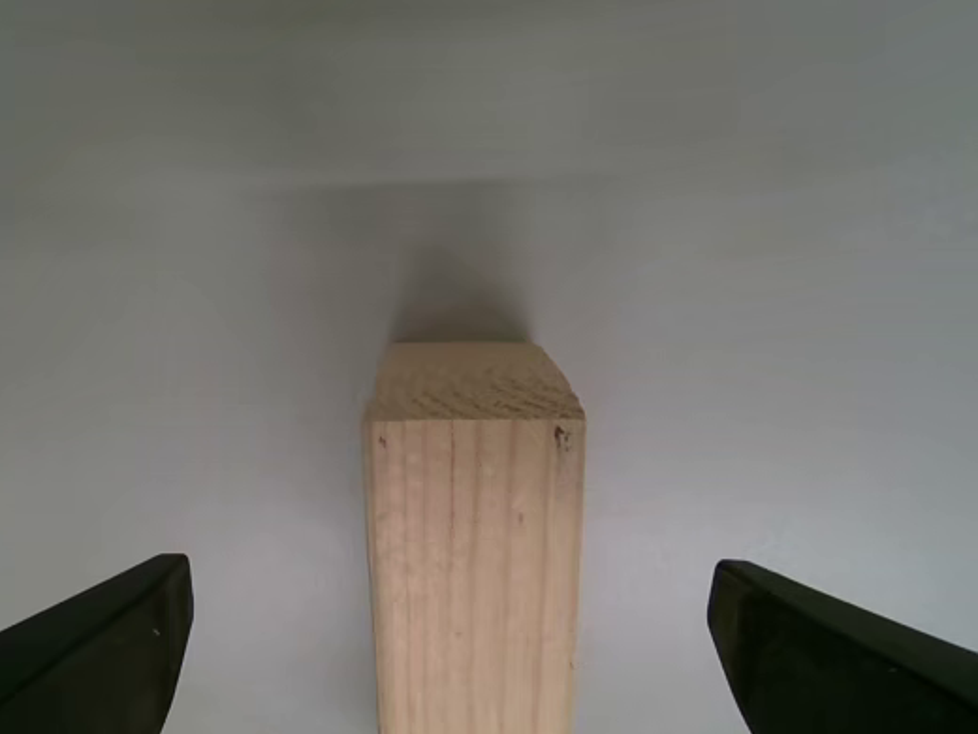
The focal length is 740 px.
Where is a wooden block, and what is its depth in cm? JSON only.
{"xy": [474, 428], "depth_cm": 11.8}
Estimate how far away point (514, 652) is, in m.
0.132
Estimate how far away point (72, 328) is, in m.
0.177
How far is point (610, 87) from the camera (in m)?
0.154
